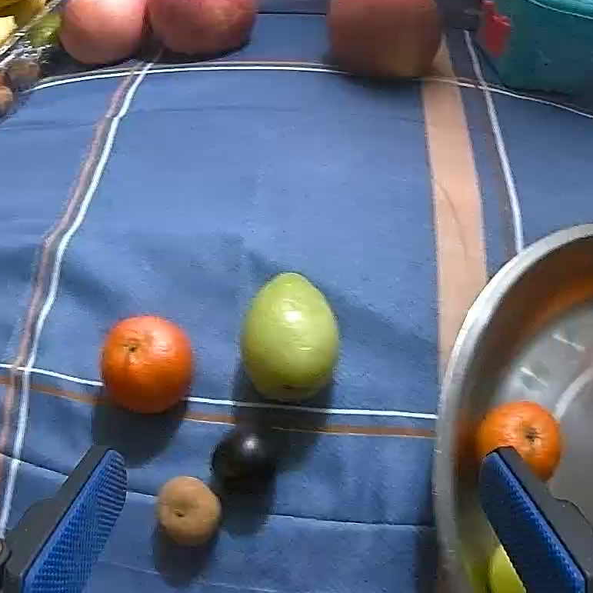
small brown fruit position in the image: (188, 511)
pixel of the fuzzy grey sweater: Can't see any fuzzy grey sweater
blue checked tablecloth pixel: (225, 194)
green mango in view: Yes
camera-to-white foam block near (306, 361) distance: No white foam block in view
